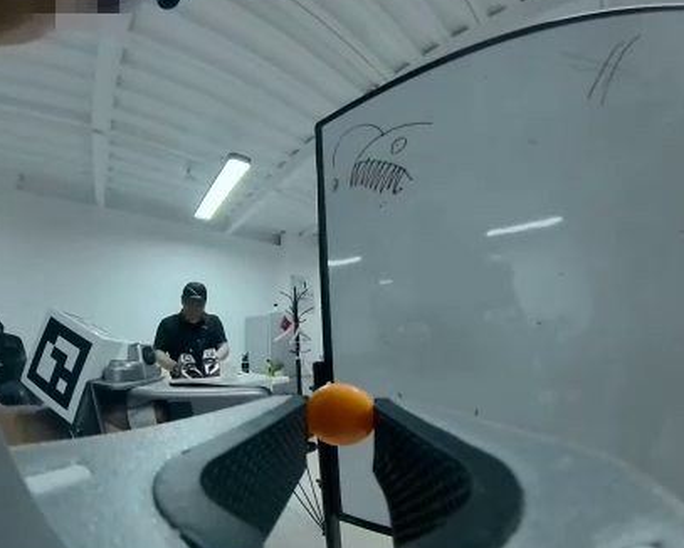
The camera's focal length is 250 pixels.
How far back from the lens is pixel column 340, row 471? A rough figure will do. Its depth is about 41 centimetres.
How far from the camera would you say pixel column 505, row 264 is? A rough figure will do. Roughly 32 centimetres.
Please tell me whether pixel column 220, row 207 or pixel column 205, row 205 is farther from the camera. Looks like pixel column 220, row 207.
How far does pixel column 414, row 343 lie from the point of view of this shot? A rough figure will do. It's roughly 38 centimetres from the lens.
